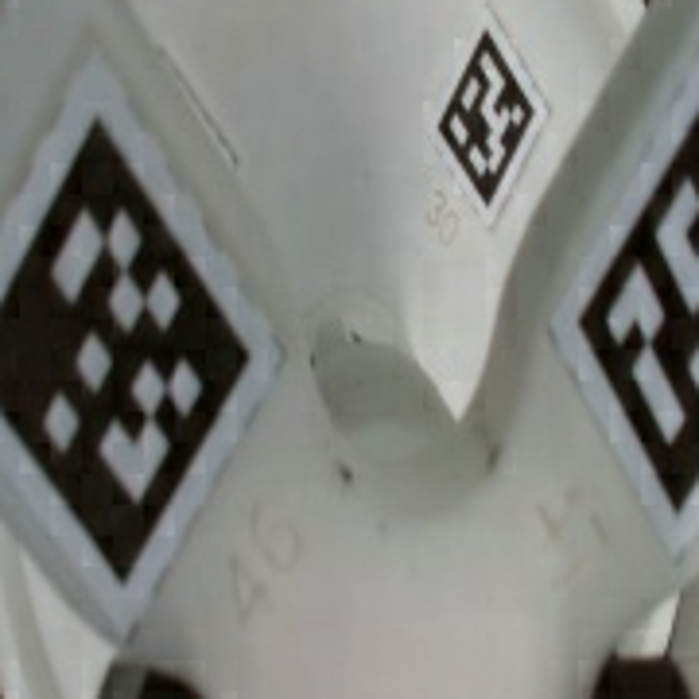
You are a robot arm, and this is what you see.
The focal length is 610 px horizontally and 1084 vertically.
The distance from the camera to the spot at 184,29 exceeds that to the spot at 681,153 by 109 mm.
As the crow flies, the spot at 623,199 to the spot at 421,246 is 117 mm.
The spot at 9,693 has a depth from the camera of 181 mm.
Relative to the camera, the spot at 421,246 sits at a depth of 177 mm.
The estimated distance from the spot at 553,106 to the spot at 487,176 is 22 mm.
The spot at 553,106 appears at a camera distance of 175 mm.
